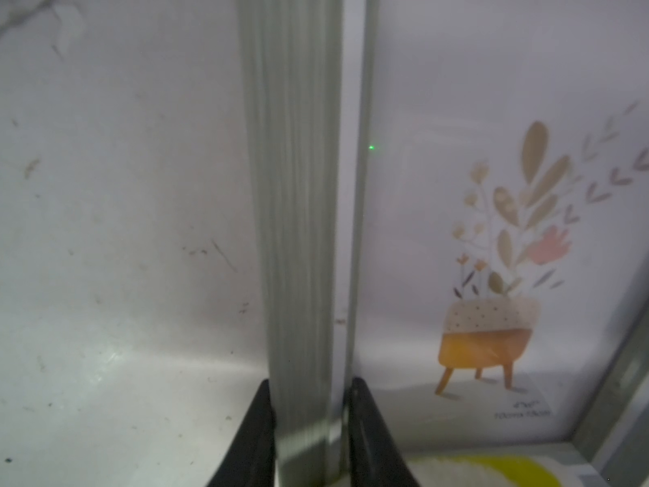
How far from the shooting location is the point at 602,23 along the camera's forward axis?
0.212ft

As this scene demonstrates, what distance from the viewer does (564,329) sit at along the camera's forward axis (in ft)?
0.32

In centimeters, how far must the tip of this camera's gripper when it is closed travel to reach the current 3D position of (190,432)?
5.7

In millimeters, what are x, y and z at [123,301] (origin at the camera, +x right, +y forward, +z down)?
(-63, 84, 17)

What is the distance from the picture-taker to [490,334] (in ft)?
0.32

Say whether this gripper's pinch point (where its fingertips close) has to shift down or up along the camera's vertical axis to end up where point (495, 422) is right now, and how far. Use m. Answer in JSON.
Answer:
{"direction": "down", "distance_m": 0.019}

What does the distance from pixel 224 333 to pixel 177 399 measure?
3.4 centimetres

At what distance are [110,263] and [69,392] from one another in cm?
5.4

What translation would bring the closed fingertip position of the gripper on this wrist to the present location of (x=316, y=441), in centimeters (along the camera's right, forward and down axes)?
(0.0, -1.5, 0.6)

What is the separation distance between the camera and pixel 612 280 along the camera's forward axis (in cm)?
9.2

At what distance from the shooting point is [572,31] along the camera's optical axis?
0.06 m

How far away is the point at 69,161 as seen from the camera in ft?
0.23

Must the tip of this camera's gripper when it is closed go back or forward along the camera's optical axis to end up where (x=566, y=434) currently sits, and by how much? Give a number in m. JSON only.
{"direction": "forward", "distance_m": 0.022}

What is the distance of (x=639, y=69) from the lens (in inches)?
2.74

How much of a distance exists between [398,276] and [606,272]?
6.9cm

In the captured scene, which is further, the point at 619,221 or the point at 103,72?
the point at 619,221

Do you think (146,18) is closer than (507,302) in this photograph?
Yes

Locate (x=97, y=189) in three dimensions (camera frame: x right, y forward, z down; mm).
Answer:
(-61, 71, -14)

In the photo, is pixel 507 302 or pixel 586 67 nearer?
pixel 586 67

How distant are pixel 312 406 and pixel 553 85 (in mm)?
101

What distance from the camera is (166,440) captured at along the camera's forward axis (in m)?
0.11

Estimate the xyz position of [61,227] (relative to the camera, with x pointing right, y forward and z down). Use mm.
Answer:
(-74, 74, -4)

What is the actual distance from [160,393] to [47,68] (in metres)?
0.10

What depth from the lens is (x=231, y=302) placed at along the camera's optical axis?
0.09m
